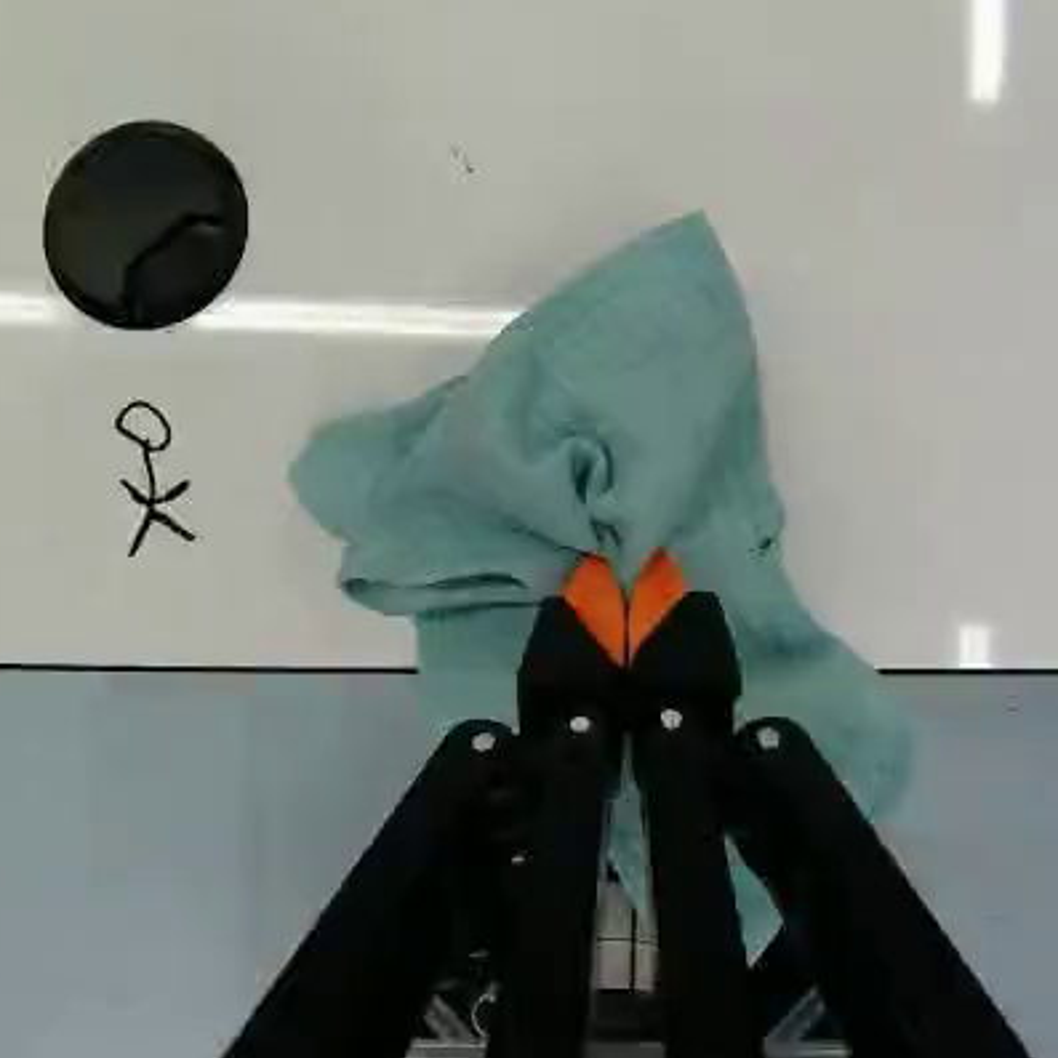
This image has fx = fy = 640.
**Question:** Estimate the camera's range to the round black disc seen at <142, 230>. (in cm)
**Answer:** I'd estimate 27.1 cm.

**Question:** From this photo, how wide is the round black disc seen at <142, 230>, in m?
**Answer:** It measures about 0.090 m.

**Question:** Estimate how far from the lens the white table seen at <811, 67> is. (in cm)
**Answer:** Roughly 27.0 cm.

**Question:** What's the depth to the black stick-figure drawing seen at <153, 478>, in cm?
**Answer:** 27.0 cm or so.

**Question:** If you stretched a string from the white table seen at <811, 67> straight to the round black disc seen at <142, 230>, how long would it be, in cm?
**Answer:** It's about 29.4 cm.

